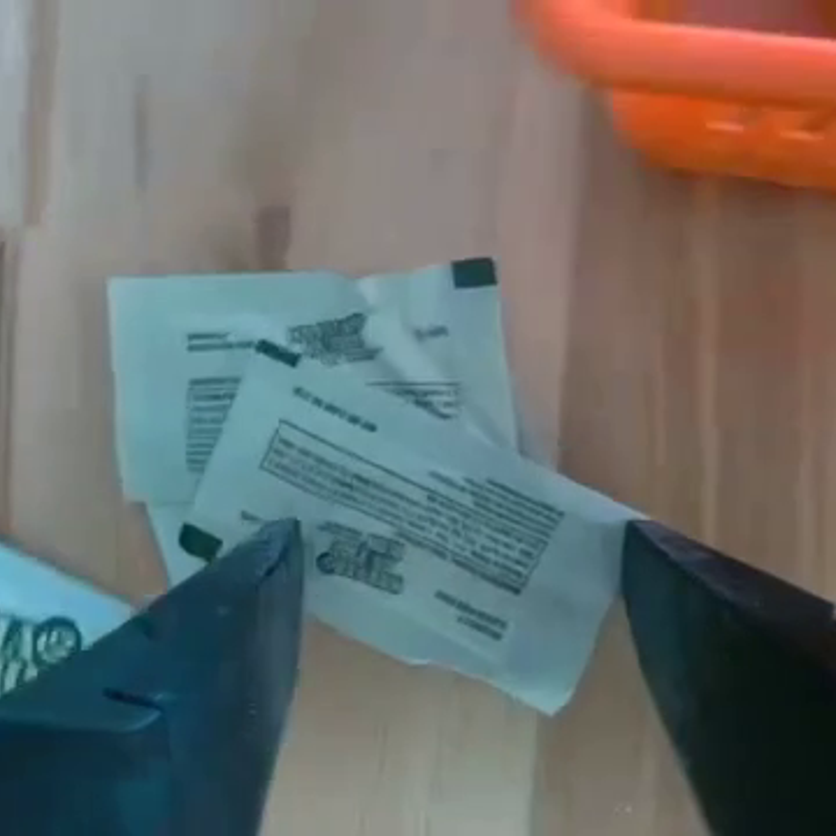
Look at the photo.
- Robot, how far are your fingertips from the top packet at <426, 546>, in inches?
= 0.4
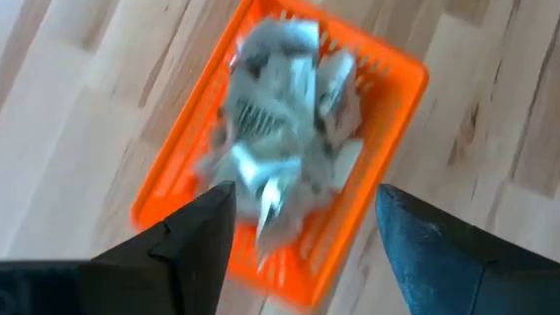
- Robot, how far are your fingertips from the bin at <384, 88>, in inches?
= 5.0
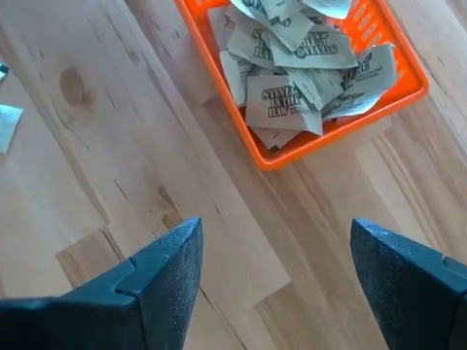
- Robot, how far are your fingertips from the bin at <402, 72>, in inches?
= 5.6
